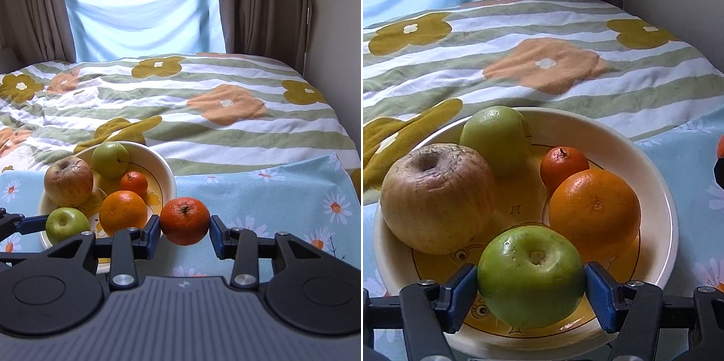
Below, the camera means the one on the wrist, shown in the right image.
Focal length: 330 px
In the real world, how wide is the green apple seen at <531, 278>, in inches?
about 1.9 in
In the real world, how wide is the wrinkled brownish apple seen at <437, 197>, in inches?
about 2.8 in
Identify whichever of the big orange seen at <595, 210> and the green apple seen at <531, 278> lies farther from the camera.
the big orange
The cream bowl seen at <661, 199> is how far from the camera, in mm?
about 215 mm
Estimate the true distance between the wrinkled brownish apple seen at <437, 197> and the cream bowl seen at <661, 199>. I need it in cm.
about 14.8 cm
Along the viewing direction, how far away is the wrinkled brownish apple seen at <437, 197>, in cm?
about 17.3 cm
